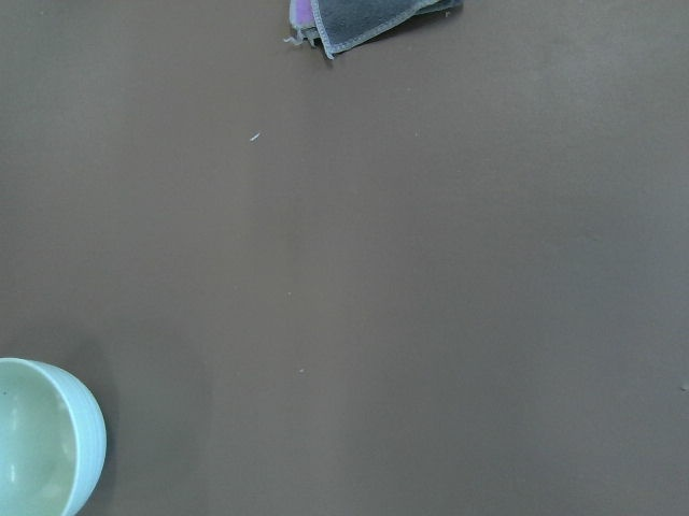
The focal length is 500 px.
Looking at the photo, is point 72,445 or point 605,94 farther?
point 72,445

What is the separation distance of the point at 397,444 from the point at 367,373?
0.164 feet

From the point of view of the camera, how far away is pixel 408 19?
36.5 centimetres

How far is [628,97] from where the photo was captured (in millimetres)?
317

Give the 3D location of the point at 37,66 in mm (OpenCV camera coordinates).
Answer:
(-287, -177, 460)

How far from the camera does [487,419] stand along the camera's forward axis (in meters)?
0.317

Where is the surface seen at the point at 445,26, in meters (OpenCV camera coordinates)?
(0.071, -0.165, 0.356)

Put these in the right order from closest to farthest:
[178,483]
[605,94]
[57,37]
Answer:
[605,94]
[178,483]
[57,37]

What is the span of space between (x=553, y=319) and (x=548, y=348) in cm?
1.9

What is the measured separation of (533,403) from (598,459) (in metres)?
0.047

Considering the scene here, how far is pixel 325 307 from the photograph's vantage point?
1.167 ft

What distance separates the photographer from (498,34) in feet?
1.132

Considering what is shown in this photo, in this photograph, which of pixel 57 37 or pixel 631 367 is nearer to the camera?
pixel 631 367

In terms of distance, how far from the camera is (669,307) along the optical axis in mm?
297

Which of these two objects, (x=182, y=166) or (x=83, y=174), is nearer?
(x=182, y=166)

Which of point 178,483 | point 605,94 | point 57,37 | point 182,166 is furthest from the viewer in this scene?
point 57,37

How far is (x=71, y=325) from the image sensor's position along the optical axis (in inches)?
16.31

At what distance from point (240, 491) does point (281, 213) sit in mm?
204

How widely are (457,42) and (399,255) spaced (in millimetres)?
157

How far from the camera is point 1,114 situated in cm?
46.5

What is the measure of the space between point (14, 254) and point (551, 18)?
47.3 centimetres

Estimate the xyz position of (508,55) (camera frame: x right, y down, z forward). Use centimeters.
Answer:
(11.2, -13.8, 34.1)

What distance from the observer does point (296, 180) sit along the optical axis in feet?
1.227
